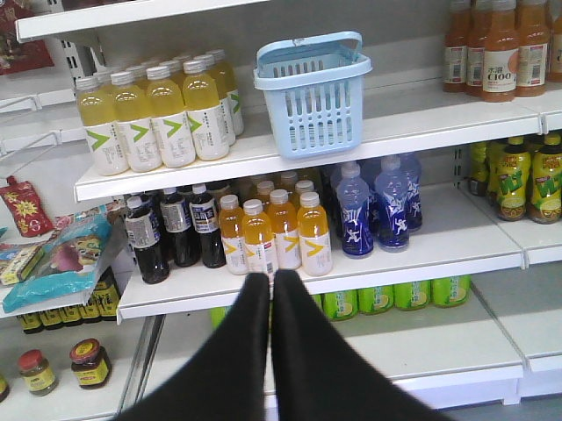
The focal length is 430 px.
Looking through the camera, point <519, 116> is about eighty-one centimetres away.
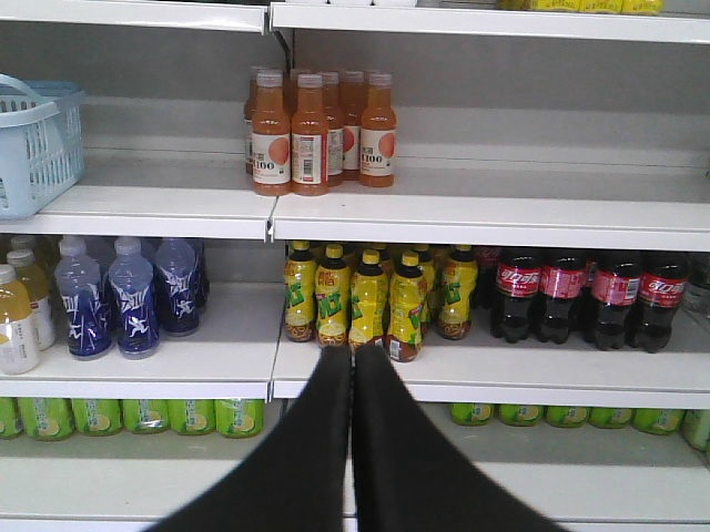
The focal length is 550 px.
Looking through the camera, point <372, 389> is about ten centimetres away.
